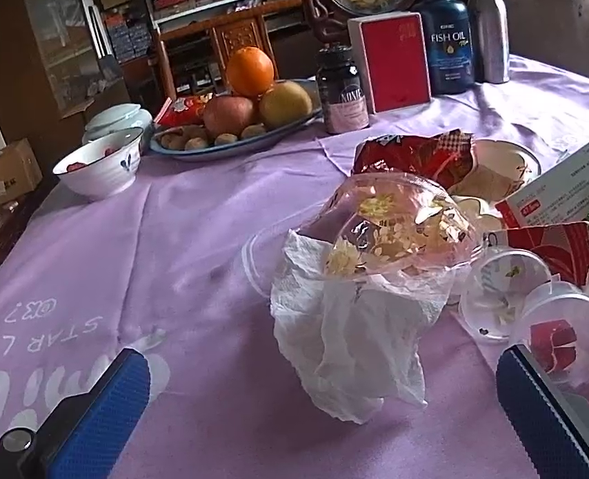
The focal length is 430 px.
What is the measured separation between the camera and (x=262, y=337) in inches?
10.93

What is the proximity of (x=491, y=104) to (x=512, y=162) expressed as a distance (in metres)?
0.284

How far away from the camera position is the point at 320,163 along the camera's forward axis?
48.3 centimetres

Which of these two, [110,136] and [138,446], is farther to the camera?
[110,136]

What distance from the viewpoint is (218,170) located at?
21.29 inches

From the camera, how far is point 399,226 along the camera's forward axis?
0.206 metres

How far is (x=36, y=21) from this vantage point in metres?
1.870

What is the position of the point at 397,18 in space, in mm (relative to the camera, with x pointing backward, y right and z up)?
(-537, 144, 317)

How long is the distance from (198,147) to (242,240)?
26.5cm

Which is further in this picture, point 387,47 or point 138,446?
point 387,47

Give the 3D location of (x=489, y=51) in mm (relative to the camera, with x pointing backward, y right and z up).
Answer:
(-618, 328, 321)

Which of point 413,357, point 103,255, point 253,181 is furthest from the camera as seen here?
point 253,181

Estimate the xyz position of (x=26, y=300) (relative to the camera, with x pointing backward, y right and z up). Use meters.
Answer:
(-0.380, -0.283, -0.065)

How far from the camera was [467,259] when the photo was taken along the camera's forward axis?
0.196m

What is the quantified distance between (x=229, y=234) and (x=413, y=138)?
190 millimetres

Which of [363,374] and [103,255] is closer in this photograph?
[363,374]

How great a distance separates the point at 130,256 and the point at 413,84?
0.461 meters

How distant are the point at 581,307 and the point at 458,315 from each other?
0.085 metres

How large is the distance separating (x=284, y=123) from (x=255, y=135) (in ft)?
0.153

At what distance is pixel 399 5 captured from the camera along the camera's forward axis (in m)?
0.663

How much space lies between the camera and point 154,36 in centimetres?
124.2

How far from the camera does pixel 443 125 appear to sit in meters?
0.521

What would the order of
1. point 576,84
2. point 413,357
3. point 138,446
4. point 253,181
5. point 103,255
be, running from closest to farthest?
1. point 413,357
2. point 138,446
3. point 103,255
4. point 253,181
5. point 576,84
